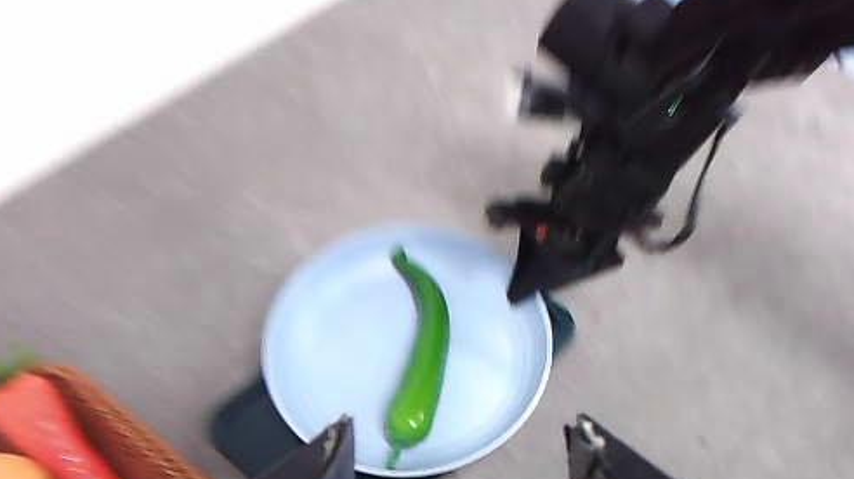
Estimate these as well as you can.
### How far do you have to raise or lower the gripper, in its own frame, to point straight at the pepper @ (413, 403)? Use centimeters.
Move the gripper 20.4 cm down.

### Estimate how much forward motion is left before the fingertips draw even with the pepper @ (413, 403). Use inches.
Around 15.0 in to go.

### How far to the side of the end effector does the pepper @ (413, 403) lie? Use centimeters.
3.6 cm to the left or so.

